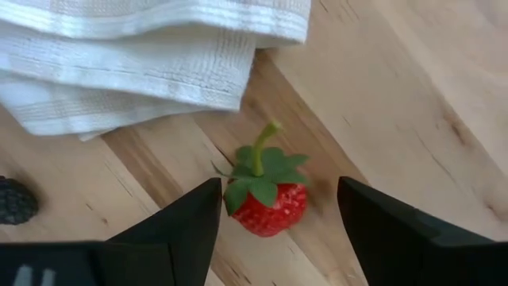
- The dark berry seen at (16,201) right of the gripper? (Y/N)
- N
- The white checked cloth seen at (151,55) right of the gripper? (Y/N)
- N
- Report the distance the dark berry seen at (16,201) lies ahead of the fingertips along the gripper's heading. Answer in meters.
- About 0.013 m
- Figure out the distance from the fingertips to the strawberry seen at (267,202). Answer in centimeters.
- About 1.8 cm
